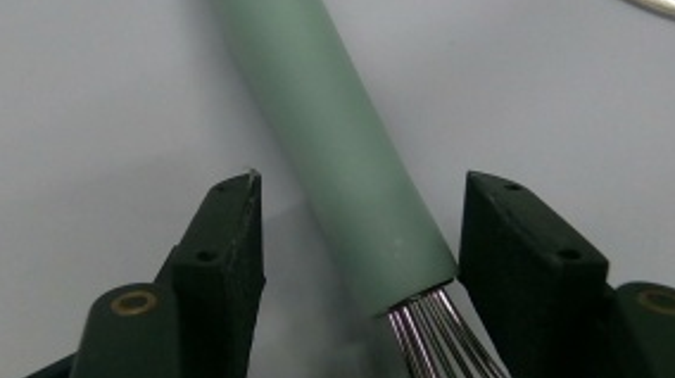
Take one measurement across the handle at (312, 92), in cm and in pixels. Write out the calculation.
Physical span ≈ 2.3 cm
Edges: (267, 116), (355, 71)
Span in the image = √((355 − 267)² + (116 − 71)²) = 99 px
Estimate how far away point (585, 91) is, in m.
0.142
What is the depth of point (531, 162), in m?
0.136
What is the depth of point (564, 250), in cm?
7.1
